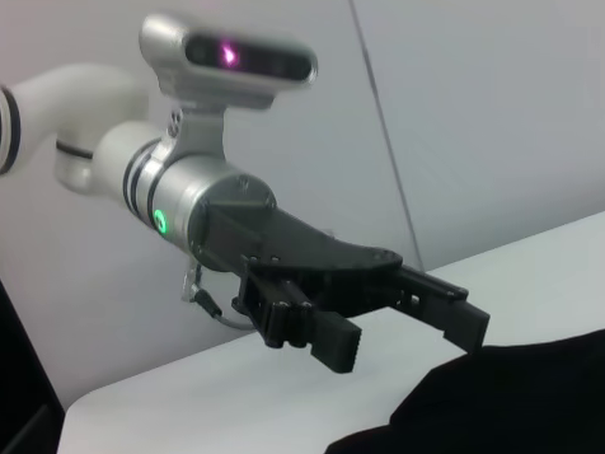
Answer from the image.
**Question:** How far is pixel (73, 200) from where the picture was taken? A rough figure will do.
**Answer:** approximately 75 cm

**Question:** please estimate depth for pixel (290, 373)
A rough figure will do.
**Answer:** approximately 65 cm

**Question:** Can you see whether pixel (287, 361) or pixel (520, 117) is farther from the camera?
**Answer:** pixel (520, 117)

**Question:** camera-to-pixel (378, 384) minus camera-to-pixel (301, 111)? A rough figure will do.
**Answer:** approximately -18 cm

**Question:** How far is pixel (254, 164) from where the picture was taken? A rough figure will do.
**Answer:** approximately 78 cm

